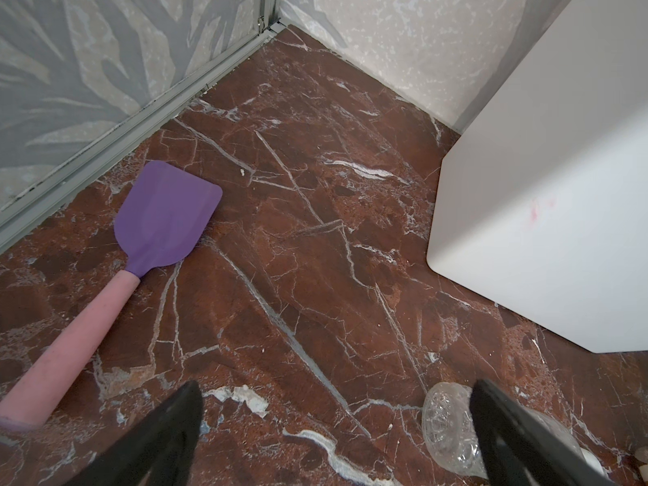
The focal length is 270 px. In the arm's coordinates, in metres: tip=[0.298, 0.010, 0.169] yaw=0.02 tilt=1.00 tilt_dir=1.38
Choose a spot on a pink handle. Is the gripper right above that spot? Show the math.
Pink handle: at (24, 410)
Going straight down, the gripper lands at: (273, 401)
Offset right in the picture ≈ -0.149 m
Offset up in the picture ≈ -0.003 m
Picture right, in the arm's axes = (cos(yaw), sin(yaw)) = (cos(0.02), sin(0.02)) = (1.000, 0.020)
Picture up, in the arm's axes = (-sin(yaw), cos(yaw)) = (-0.020, 1.000)
Move = offset right × picture right + offset up × picture up = -0.149 × (1.000, 0.020) + (-0.003) × (-0.020, 1.000) = (-0.149, -0.006) m
New position = tip + move = (0.298, 0.010) + (-0.149, -0.006) = (0.149, 0.004) m
Distance to move = √((-0.149)² + (-0.006)²) = 0.149 m
Lined up (within 0.02 m)? 0.149 ≥ 0.02, so no
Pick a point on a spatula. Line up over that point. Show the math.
Spatula: at (169, 205)
Going straight down, the gripper lands at: (273, 401)
Offset right in the picture ≈ -0.112 m
Offset up in the picture ≈ 0.148 m
Picture right, in the arm's axes = (cos(yaw), sin(yaw)) = (cos(0.02), sin(0.02)) = (1.000, 0.020)
Picture up, in the arm's axes = (-sin(yaw), cos(yaw)) = (-0.020, 1.000)
Move = offset right × picture right + offset up × picture up = -0.112 × (1.000, 0.020) + 0.148 × (-0.020, 1.000) = (-0.115, 0.146) m
New position = tip + move = (0.298, 0.010) + (-0.115, 0.146) = (0.183, 0.156) m
Distance to move = √((-0.115)² + 0.146²) = 0.186 m
Lined up before the move (within 0.02 m)? 0.186 ≥ 0.02, so no
